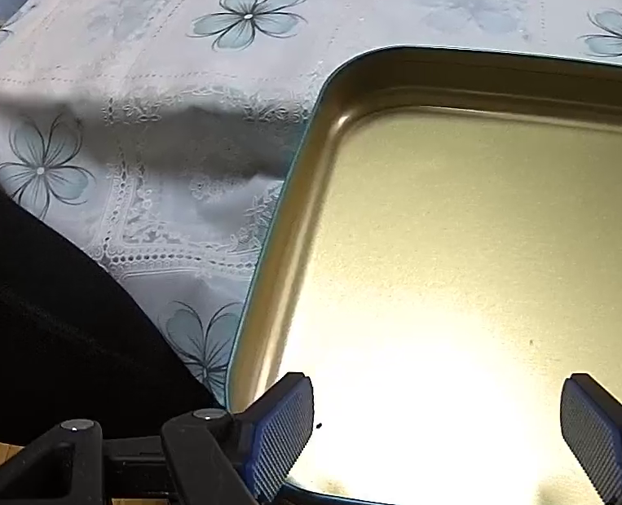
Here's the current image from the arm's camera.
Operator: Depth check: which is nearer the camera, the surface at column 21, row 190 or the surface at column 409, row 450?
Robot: The surface at column 409, row 450.
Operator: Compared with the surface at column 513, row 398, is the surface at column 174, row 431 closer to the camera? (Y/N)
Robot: Y.
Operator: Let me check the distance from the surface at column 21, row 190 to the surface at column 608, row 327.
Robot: Approximately 14 inches.
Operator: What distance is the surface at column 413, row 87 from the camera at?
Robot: Approximately 11 inches.
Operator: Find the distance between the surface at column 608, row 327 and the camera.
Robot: Approximately 8 inches.
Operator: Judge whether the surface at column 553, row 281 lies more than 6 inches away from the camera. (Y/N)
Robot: Y.
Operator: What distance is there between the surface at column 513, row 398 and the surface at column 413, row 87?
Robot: Approximately 6 inches.
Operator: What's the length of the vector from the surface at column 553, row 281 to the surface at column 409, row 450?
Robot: Approximately 4 inches.
